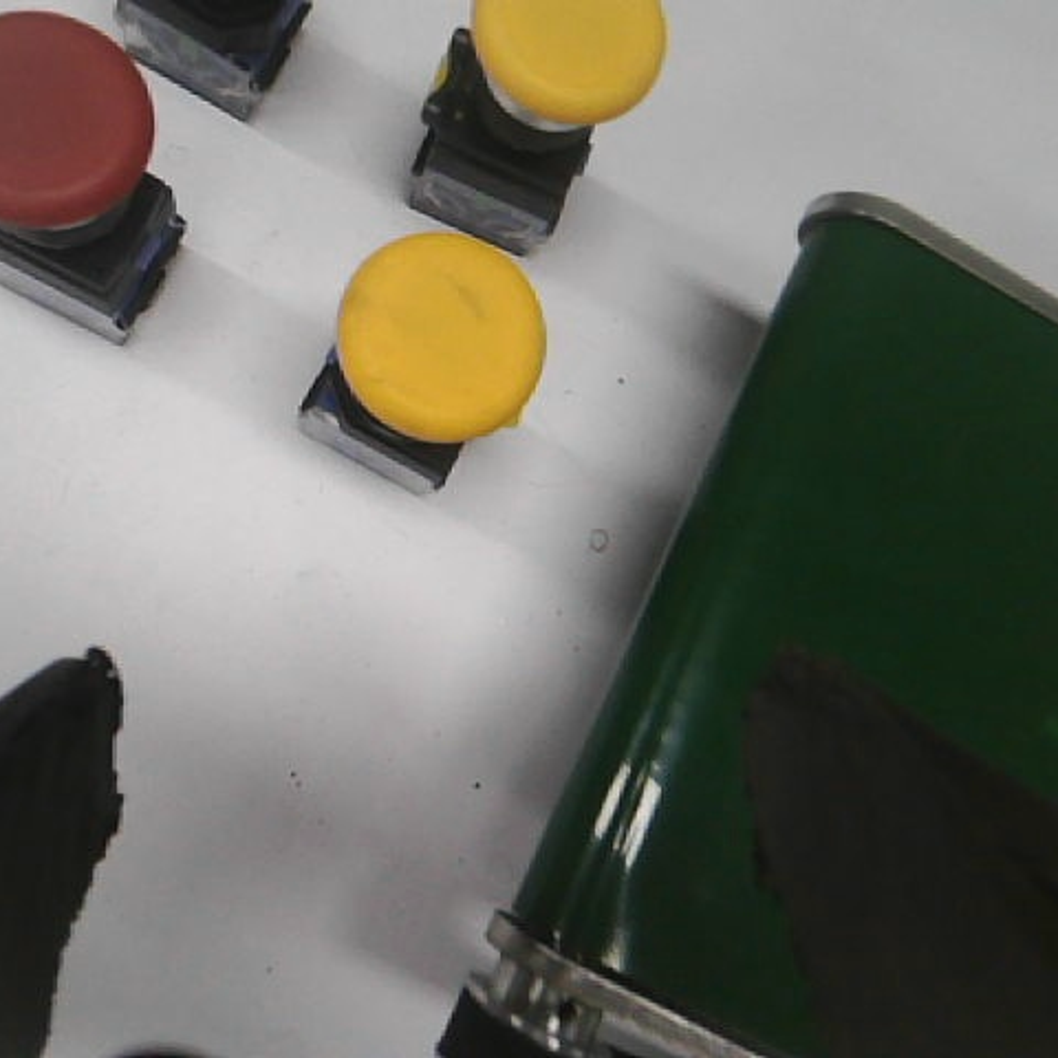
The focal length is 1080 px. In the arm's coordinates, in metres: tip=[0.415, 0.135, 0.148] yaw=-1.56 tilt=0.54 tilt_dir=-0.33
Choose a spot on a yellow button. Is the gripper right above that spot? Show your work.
Yellow button: at (437, 314)
Going straight down, the gripper lands at: (303, 707)
Offset right in the image ≈ 0.012 m
Offset up in the image ≈ 0.074 m
Image right, in the arm's axes = (cos(yaw), sin(yaw)) = (cos(-1.56), sin(-1.56)) = (0.011, -1.000)
Image up, in the arm's axes = (-sin(yaw), cos(yaw)) = (1.000, 0.011)
Move = offset right × image right + offset up × image up = 0.012 × (0.011, -1.000) + 0.074 × (1.000, 0.011) = (0.074, -0.011) m
New position = tip + move = (0.415, 0.135) + (0.074, -0.011) = (0.489, 0.124) m
Distance to move = √(0.074² + (-0.011)²) = 0.075 m
Lined up (within 0.02 m)? 0.075 ≥ 0.02, so no
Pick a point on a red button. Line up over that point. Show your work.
Red button: at (36, 126)
Going straight down, the gripper lands at: (303, 707)
Offset right in the image ≈ -0.058 m
Offset up in the image ≈ 0.100 m
Image right, in the arm's axes = (cos(yaw), sin(yaw)) = (cos(-1.56), sin(-1.56)) = (0.011, -1.000)
Image up, in the arm's axes = (-sin(yaw), cos(yaw)) = (1.000, 0.011)
Move = offset right × image right + offset up × image up = -0.058 × (0.011, -1.000) + 0.100 × (1.000, 0.011) = (0.099, 0.059) m
New position = tip + move = (0.415, 0.135) + (0.099, 0.059) = (0.514, 0.194) m
Distance to move = √(0.099² + 0.059²) = 0.115 m
Already lined up (within 0.02 m)? 0.115 ≥ 0.02, so no
